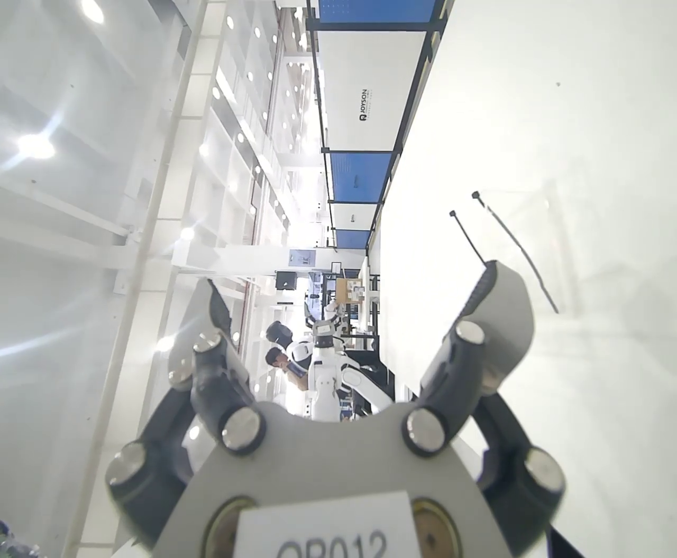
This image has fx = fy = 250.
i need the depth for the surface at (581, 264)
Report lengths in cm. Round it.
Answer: Approx. 14 cm
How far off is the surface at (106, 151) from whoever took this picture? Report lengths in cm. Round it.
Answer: Approx. 471 cm
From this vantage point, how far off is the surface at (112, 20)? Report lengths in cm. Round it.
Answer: Approx. 454 cm
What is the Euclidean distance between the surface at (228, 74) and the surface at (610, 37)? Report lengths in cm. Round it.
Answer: Approx. 886 cm
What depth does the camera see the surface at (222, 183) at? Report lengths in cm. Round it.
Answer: Approx. 676 cm
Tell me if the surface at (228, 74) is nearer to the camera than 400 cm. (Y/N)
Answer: N
